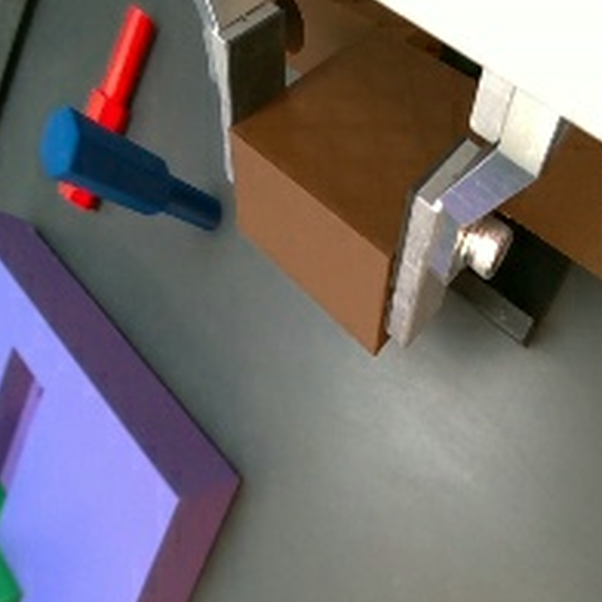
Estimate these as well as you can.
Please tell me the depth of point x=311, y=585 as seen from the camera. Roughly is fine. Roughly 23cm
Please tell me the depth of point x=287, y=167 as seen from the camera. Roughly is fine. Roughly 15cm
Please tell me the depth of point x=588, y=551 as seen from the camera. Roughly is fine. Roughly 18cm
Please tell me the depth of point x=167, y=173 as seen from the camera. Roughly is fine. Roughly 23cm
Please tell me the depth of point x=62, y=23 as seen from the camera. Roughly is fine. Roughly 36cm
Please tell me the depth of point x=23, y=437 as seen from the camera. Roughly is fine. Roughly 29cm
